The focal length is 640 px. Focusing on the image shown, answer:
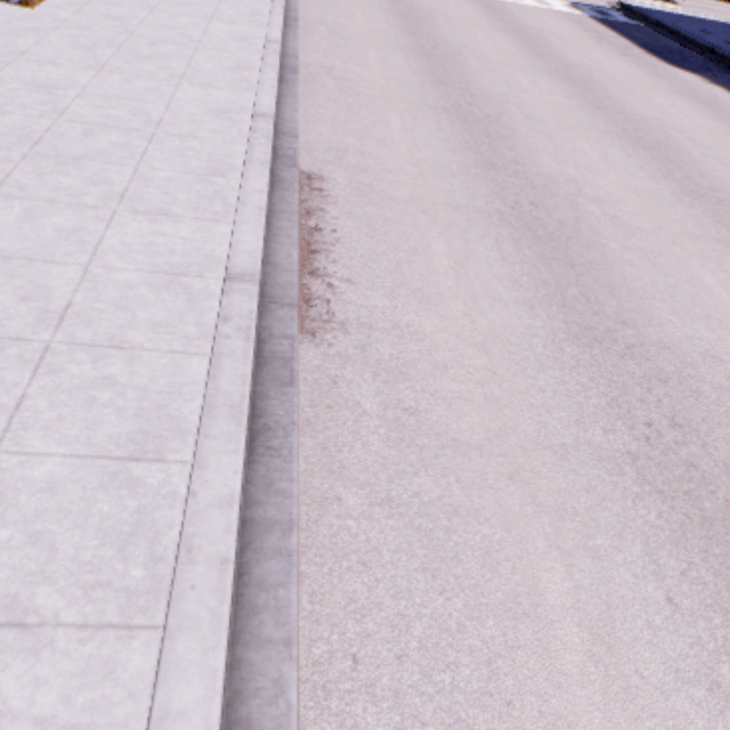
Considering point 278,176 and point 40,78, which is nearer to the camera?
point 278,176

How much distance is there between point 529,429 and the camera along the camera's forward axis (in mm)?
5577

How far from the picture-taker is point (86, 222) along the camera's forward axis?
677cm

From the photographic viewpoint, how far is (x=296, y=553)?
4.03 meters

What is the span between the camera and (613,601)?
4195 mm

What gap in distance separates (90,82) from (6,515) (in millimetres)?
8681

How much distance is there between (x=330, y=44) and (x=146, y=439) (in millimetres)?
14482

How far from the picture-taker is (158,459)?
4250mm

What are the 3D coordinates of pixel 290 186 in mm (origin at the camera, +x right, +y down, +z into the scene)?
(-1007, -2319, 8889)

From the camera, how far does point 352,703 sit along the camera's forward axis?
3344 millimetres

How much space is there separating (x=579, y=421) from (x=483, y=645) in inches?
104

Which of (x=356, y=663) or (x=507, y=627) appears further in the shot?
(x=507, y=627)

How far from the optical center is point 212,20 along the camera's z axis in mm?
15128

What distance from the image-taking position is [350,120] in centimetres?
1187

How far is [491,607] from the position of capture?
13.1 feet

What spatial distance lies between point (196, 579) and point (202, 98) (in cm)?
903

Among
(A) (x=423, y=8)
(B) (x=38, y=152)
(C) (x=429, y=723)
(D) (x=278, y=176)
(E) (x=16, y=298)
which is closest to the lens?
(C) (x=429, y=723)

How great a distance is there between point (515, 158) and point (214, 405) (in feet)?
28.7

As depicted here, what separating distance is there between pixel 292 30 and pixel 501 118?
625 centimetres

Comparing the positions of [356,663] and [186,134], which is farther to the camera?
[186,134]

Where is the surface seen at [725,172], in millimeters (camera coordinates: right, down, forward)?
(7017, -3654, 13078)

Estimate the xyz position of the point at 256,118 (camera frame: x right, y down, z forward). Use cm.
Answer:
(-165, -365, 1020)

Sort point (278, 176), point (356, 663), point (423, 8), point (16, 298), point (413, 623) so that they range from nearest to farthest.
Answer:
point (356, 663) → point (413, 623) → point (16, 298) → point (278, 176) → point (423, 8)
